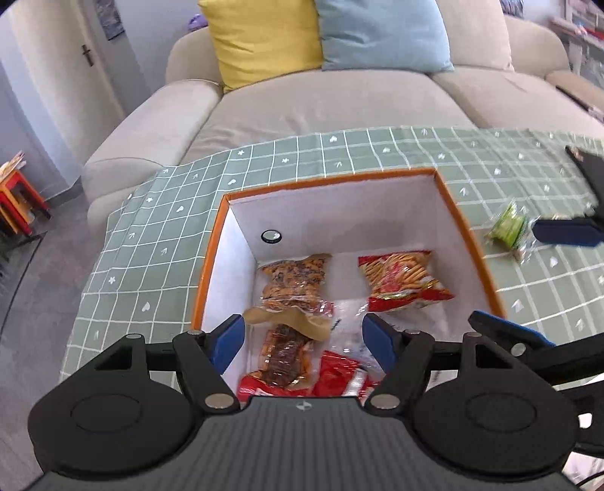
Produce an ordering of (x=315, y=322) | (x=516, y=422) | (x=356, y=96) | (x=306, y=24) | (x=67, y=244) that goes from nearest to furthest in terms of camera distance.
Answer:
(x=516, y=422) < (x=315, y=322) < (x=356, y=96) < (x=306, y=24) < (x=67, y=244)

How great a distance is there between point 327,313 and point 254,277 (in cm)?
10.0

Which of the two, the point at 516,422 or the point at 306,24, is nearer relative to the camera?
the point at 516,422

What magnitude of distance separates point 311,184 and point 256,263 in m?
0.130

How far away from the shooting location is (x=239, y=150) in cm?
54.2

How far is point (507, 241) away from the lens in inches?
10.95

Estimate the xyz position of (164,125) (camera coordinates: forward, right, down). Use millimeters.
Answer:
(649, -381, -347)

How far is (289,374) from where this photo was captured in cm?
23.6

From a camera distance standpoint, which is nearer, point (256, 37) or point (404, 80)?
point (404, 80)

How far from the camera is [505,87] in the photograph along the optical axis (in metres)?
0.585

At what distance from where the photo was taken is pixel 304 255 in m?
0.334

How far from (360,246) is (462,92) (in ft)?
2.043

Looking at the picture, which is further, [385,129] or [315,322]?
[385,129]

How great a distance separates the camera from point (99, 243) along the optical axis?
603mm

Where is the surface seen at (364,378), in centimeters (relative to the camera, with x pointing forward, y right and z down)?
(21.8, 5.2, 10.6)

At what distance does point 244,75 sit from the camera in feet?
2.672

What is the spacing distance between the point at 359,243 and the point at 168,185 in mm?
414

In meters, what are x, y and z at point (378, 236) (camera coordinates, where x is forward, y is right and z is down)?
(0.309, 0.084, -0.018)

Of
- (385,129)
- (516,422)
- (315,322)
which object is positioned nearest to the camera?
(516,422)

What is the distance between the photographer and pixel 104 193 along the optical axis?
599mm

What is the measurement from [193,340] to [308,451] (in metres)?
0.061

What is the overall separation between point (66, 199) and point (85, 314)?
1.947 meters

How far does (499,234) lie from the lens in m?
0.285
